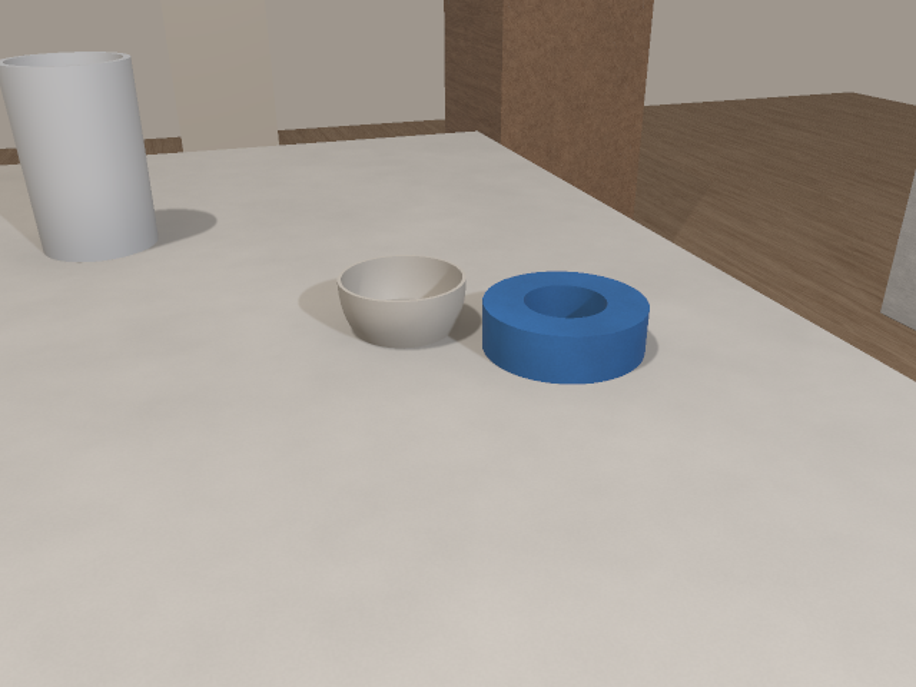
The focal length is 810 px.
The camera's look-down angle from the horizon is 26°.
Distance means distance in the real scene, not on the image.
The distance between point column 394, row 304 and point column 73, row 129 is 8 inches.
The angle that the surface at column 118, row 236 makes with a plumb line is 1°.
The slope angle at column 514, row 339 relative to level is 90°.
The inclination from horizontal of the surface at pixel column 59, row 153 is 89°.
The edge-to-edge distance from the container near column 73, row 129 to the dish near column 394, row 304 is 6 inches.
